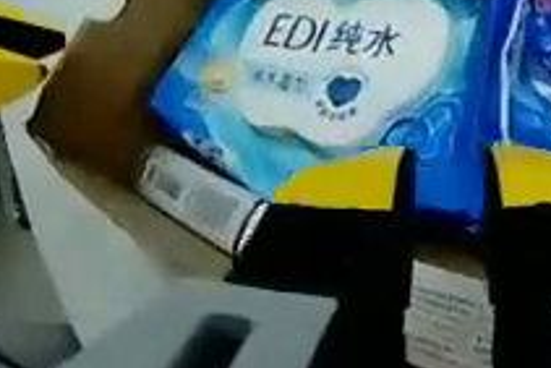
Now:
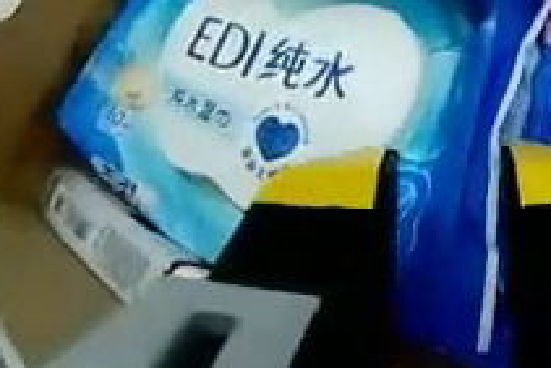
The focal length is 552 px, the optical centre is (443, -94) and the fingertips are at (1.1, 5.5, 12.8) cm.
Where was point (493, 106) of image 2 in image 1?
[499, 49]
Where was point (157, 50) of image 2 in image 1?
[236, 45]
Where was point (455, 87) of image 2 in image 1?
[474, 41]
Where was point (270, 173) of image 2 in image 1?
[339, 116]
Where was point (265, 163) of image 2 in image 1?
[335, 108]
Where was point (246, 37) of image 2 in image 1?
[313, 24]
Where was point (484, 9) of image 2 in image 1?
out of view
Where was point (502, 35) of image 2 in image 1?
[504, 2]
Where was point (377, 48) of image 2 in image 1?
[416, 19]
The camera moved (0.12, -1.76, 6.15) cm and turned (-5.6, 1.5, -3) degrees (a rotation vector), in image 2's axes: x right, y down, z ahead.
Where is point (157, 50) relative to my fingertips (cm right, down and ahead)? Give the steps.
Same point in image 1: (236, 45)
Lens distortion: too large to triangulate
Depth ≈ 18.6 cm
Right of the camera ≈ -11.0 cm
Down from the camera ≈ 5.6 cm
From the fingertips = (right, down, depth) − fingertips = (-11.0, 5.6, 18.6) − (1.1, 5.5, 12.8) = (-12.1, 0.1, 5.8) cm
Between the fingers? no
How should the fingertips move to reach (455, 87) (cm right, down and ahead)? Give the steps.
Same point in image 1: (474, 41)
Lens distortion: small
Corrected for the turn = (474, 41) rotated by (5.6, -1.5, 3) degrees = (454, -14)
Disparity in y = -14 − 87 = -101 px
Pixels from centre = -14 − (-94) = 80 px
Depth = (focal length × move down − pixels from centre × move ahead) / disparity = (552 × (-1.76) − 80 × 6.15) / (-101) = (-971.52 − 492) / (-101) = -1463.52 / (-101) = 14.5 cm
Right of the camera ≈ 0.3 cm
Down from the camera ≈ 5.0 cm
From the fingertips = (right, down, depth) − fingertips = (0.3, 5.0, 14.5) − (1.1, 5.5, 12.8) = (-0.8, -0.5, 1.7) cm
Between the fingers? no
